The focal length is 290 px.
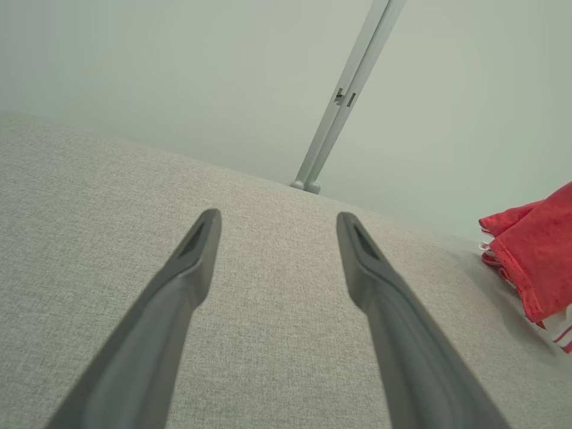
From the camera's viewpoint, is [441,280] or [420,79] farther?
[420,79]

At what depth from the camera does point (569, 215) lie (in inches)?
13.35

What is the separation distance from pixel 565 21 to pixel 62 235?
3.506ft

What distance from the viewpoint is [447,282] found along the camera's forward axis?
385mm

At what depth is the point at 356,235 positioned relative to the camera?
93mm

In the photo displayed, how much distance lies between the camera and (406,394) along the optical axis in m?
0.06

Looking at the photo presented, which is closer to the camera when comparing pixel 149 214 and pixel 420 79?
pixel 149 214

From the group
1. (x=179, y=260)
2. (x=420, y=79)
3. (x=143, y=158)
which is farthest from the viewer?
(x=420, y=79)

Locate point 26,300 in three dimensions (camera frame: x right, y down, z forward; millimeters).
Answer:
(-167, 56, 175)

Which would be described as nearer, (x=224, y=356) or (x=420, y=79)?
(x=224, y=356)

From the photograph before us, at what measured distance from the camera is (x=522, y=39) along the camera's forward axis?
678 millimetres

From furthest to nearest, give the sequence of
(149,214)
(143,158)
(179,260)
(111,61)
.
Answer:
(111,61)
(143,158)
(149,214)
(179,260)

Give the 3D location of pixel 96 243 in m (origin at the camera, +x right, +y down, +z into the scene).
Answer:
(-0.154, 0.024, 0.227)

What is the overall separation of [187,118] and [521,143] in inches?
36.35

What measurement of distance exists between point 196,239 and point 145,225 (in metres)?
0.20

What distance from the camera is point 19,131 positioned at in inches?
12.45

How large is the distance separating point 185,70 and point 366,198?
23.10 inches

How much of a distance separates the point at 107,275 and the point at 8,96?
669mm

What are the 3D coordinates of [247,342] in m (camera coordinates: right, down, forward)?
(-0.028, 0.093, 0.213)

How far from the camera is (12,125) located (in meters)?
0.32

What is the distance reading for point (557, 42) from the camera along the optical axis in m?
0.69

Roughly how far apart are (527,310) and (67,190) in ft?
1.74

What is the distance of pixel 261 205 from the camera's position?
368 mm
